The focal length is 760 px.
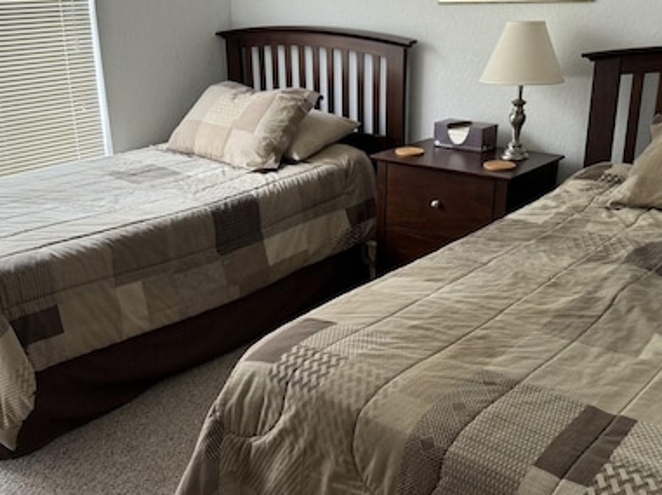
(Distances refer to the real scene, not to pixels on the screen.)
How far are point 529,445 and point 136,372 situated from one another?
168 cm

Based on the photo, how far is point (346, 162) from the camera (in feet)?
10.3

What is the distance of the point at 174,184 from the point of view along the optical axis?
2913 millimetres

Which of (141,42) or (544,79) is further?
(141,42)

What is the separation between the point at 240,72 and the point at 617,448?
3121 millimetres

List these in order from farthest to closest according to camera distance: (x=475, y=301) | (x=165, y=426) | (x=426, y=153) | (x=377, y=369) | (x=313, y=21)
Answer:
(x=313, y=21)
(x=426, y=153)
(x=165, y=426)
(x=475, y=301)
(x=377, y=369)

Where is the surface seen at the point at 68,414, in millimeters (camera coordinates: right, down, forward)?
(-810, 515, 2323)

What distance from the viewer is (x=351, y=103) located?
349cm

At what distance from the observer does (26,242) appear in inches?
90.0

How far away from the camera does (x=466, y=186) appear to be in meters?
2.70

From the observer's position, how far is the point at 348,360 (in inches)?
52.9

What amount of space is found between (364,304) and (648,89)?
1682 mm

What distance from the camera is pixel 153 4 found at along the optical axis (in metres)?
3.57

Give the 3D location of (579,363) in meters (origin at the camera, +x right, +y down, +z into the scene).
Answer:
(0.43, 0.20, 1.32)

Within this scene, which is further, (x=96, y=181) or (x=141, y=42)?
(x=141, y=42)

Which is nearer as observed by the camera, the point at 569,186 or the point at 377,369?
the point at 377,369

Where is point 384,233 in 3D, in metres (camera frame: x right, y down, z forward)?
(0.21, -0.05, 2.99)

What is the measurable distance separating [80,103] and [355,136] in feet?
4.13

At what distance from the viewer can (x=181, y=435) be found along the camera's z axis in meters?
2.32

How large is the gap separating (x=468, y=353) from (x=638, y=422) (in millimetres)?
320

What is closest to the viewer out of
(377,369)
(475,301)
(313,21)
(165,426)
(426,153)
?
(377,369)

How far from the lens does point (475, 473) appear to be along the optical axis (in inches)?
42.8

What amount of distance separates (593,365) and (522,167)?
59.2 inches
